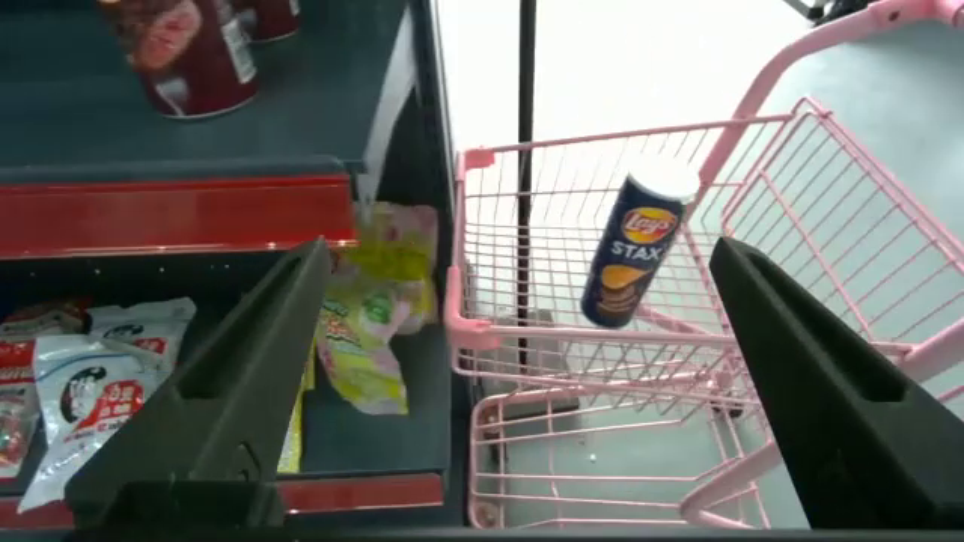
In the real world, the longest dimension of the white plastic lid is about 63 mm.
